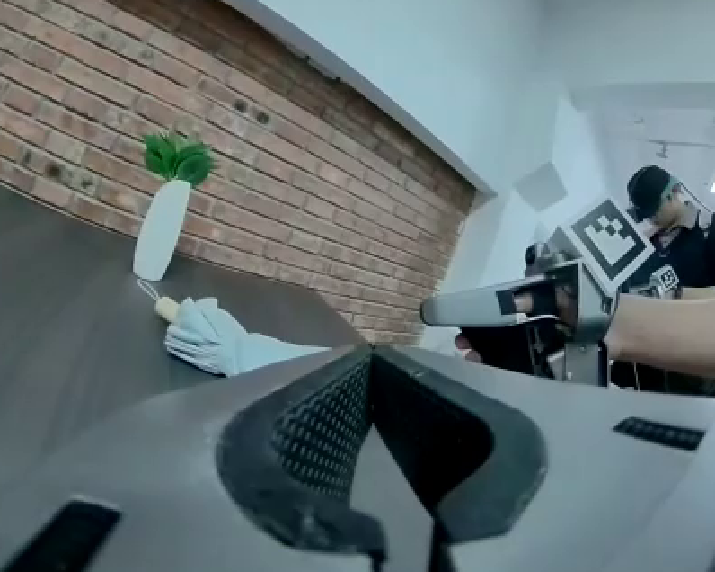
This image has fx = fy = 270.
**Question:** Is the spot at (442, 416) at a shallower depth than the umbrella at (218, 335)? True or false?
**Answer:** True.

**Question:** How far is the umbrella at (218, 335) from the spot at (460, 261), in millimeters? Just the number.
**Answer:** 1211

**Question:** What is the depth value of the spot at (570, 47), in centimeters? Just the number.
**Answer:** 88.9

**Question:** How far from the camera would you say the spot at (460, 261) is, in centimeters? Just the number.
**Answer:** 130.5

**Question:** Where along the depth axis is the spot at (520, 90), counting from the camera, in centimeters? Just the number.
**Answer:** 103.6

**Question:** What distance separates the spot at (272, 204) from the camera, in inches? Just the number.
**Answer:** 30.4

